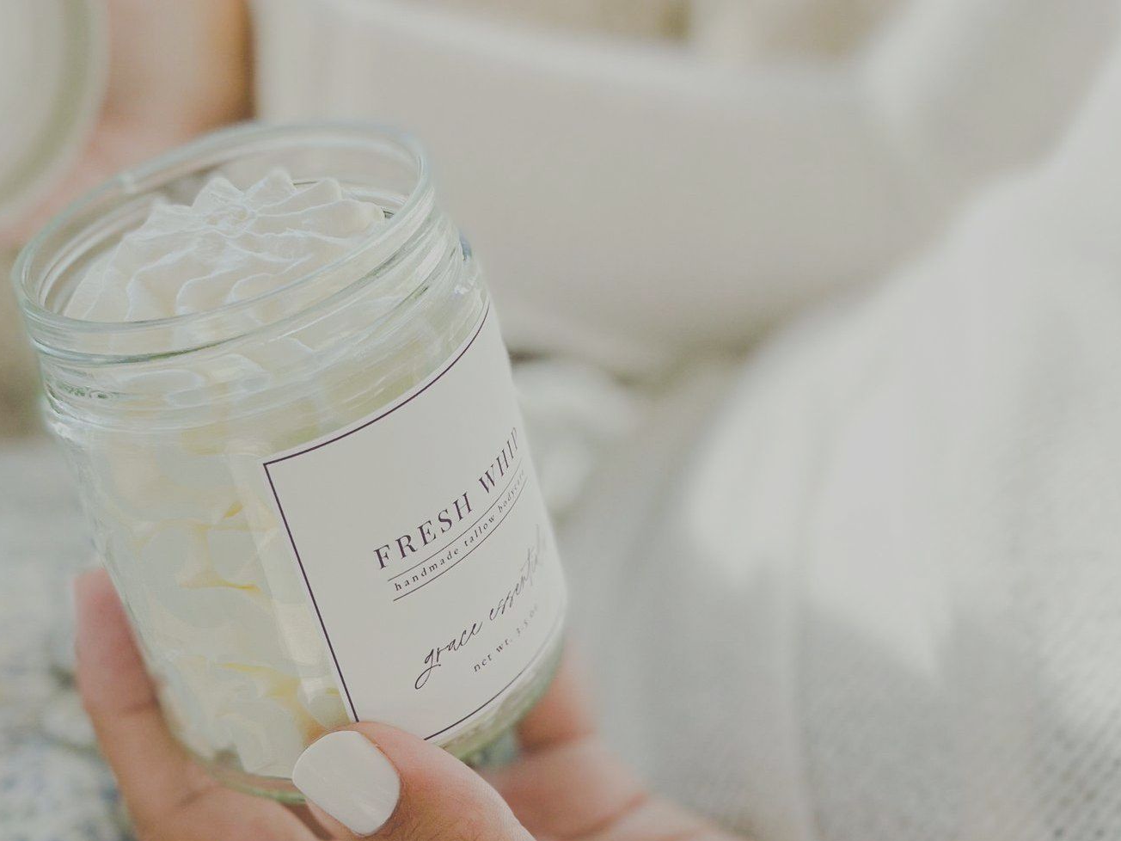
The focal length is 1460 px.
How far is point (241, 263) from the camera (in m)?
0.204
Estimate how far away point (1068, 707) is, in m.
0.256
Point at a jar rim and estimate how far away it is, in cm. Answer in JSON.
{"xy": [189, 163], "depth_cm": 26.7}
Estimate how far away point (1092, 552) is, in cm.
26.7
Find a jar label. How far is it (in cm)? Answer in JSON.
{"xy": [427, 547], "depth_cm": 21.0}
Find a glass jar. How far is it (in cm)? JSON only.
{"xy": [309, 469], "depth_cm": 19.8}
